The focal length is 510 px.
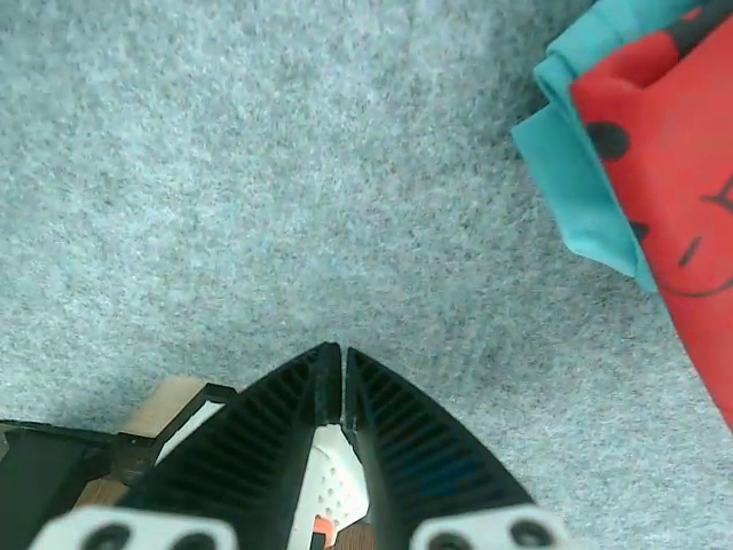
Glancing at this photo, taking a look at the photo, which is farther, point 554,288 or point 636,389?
point 636,389

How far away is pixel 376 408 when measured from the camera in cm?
10.8

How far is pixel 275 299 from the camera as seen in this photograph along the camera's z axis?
0.211 m

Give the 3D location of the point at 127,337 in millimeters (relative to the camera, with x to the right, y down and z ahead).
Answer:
(-111, 28, 231)

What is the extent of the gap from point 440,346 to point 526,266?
0.051m

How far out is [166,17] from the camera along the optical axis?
15.4cm

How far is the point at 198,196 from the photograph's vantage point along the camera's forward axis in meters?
0.187

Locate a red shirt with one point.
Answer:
[663, 172]

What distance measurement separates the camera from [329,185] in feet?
0.591

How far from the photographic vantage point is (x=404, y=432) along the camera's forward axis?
0.100 m

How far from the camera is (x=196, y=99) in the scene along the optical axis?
0.548 ft

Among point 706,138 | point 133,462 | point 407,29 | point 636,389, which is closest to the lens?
point 706,138

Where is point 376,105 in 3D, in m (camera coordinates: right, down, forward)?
(-0.001, -0.054, 0.163)

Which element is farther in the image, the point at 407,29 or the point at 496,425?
the point at 496,425

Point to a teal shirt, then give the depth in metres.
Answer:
(573, 172), 0.133 metres

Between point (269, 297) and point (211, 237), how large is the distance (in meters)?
0.033

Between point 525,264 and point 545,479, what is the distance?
129 millimetres

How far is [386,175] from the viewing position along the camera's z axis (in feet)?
0.579

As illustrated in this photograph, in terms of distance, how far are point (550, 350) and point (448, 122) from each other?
0.346ft
